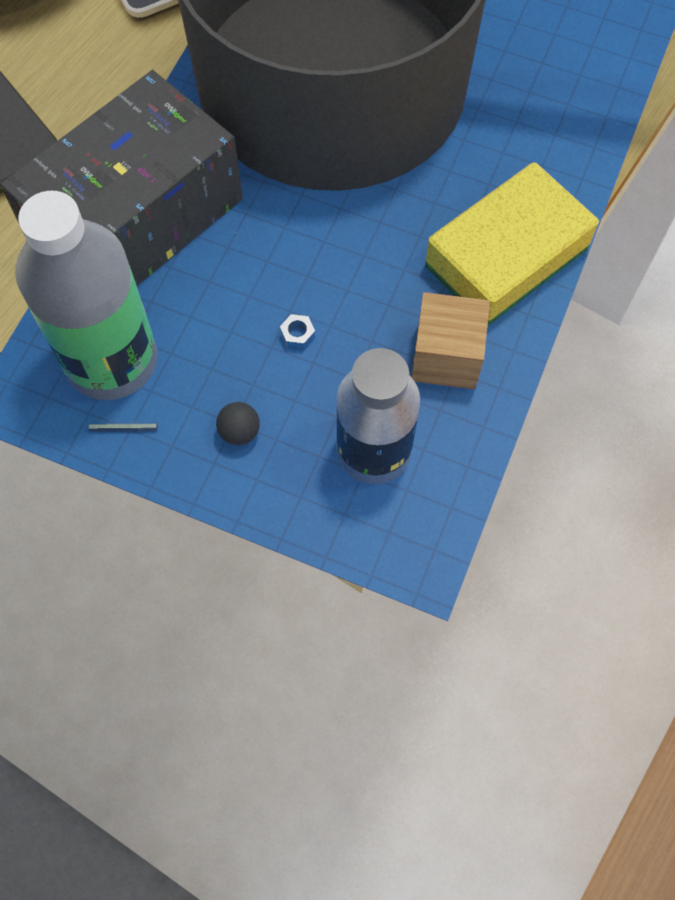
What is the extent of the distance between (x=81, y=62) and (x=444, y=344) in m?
0.360

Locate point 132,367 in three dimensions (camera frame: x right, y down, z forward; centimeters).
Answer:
(-12.5, -5.0, 63.5)

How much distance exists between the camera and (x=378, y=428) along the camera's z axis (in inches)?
22.28

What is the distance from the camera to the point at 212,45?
0.632m

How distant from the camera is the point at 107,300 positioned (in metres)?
0.563

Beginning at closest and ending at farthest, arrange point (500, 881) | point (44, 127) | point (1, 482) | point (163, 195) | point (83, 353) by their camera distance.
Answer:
point (83, 353)
point (163, 195)
point (44, 127)
point (500, 881)
point (1, 482)

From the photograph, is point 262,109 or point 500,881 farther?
point 500,881

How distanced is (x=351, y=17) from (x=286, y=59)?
2.41 inches

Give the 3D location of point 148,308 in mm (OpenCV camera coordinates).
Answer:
(-124, -92, 684)

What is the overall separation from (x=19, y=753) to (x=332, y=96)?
1.056 m

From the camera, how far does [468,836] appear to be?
1.342m

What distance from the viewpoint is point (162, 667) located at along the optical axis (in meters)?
1.424

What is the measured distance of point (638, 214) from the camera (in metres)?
1.395

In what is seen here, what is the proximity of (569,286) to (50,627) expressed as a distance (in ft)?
3.274

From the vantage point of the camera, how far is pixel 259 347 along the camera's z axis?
673 mm

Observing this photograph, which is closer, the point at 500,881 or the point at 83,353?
the point at 83,353

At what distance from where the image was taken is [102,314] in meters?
0.570

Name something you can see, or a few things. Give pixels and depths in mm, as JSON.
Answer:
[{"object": "sponge", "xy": [511, 241], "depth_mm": 664}]
